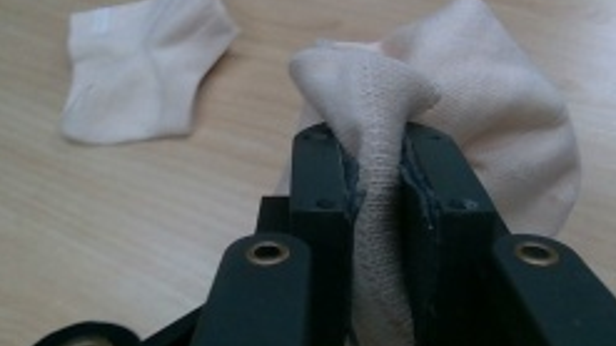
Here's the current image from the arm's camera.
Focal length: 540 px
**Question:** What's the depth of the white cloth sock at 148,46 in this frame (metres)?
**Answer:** Estimated at 0.278 m.

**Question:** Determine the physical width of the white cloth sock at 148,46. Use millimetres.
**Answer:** Just about 82 mm.

